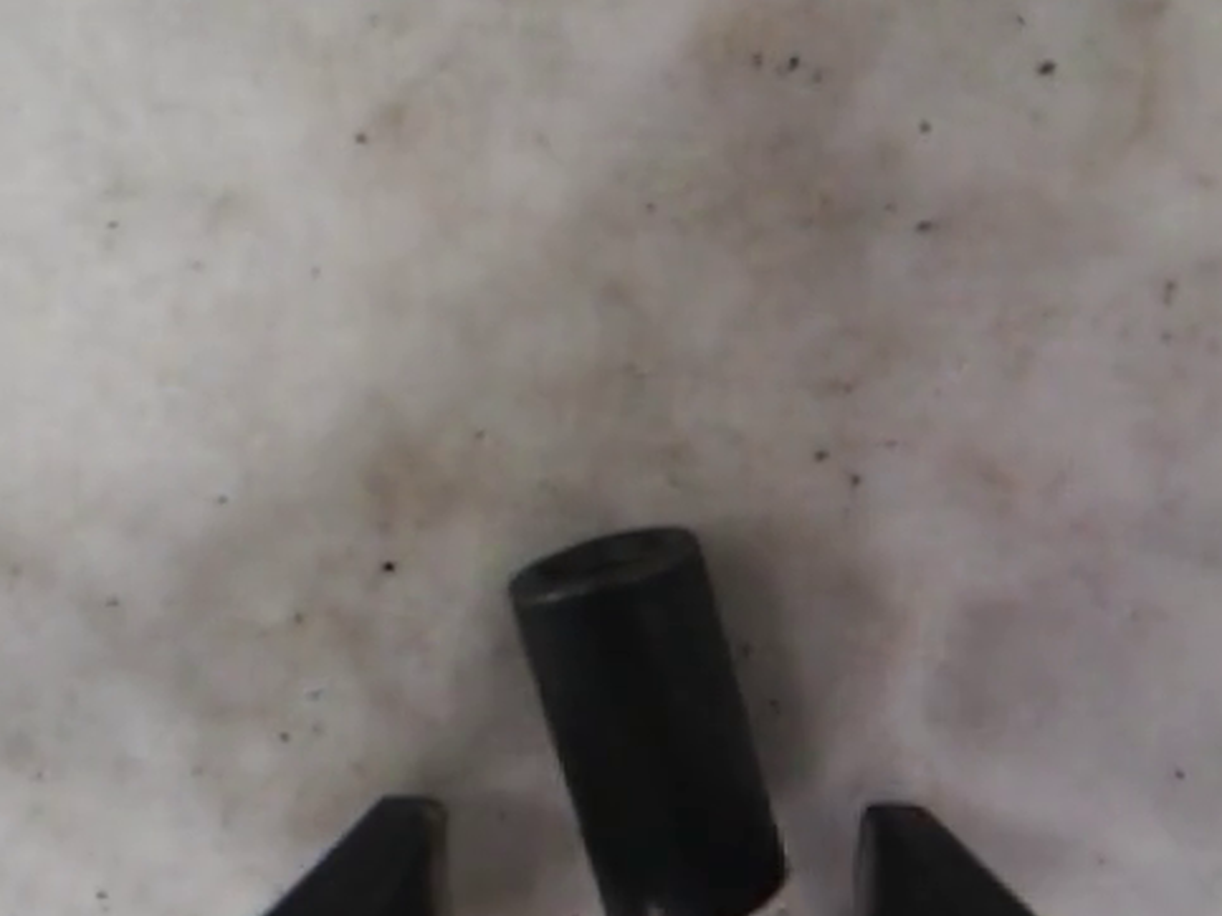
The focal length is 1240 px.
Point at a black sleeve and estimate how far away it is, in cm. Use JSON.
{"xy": [651, 732], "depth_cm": 10.7}
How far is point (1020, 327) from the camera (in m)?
0.114
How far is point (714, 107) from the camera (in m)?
0.110
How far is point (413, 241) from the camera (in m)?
0.113
